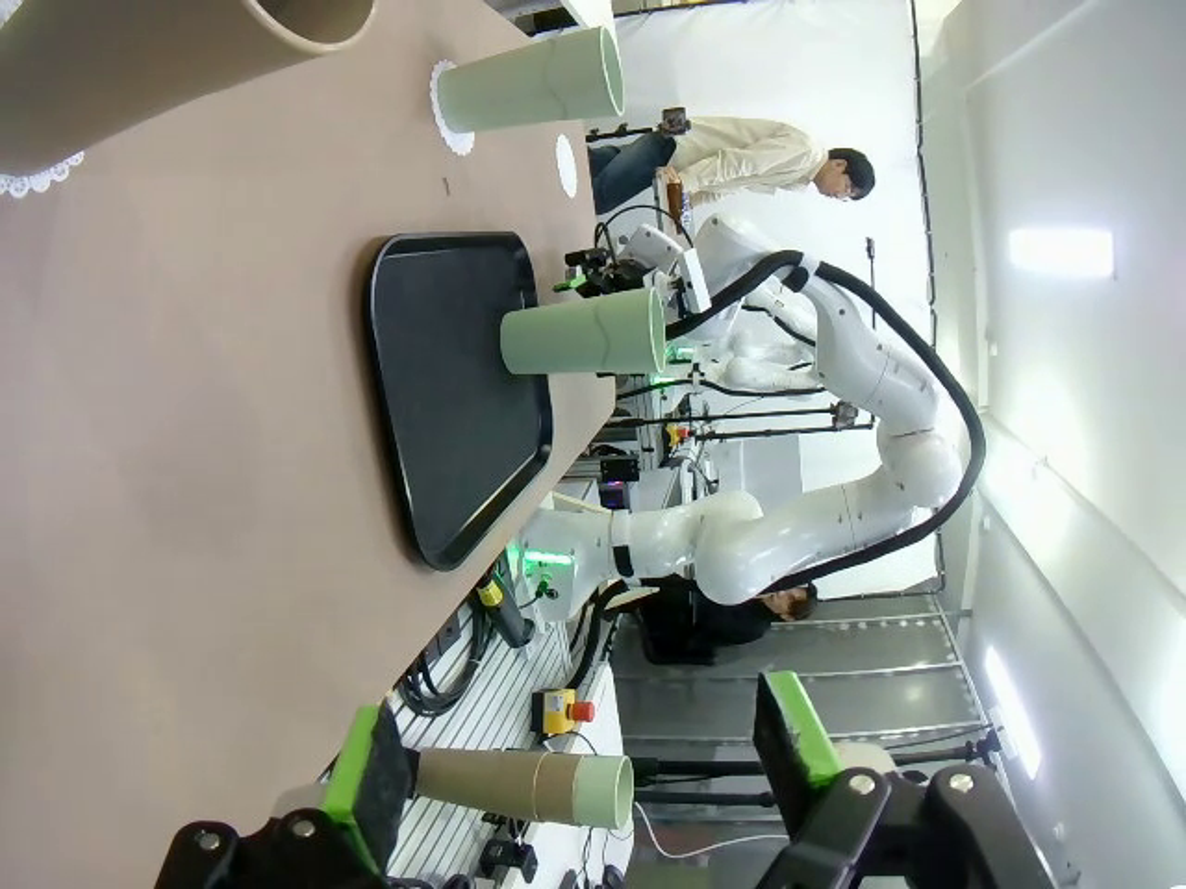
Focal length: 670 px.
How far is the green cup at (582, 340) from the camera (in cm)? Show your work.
True size ≈ 6.9 cm
Opposite edges: (582, 300), (582, 371)
Apparent size = 371 - 300 = 71 px
Depth = focal length × true size / apparent size = 670 × 6.9 / 71 = 65.1 cm
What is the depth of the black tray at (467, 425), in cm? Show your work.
True size ≈ 26.4 cm
Opposite edges: (441, 235), (481, 538)
Apparent size = √((481 - 441)² + (538 - 235)²) = 306 px
Depth = focal length × true size / apparent size = 670 × 26.4 / 306 = 57.8 cm
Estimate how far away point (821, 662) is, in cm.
385.8
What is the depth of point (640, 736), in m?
3.547
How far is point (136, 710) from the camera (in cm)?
23.4
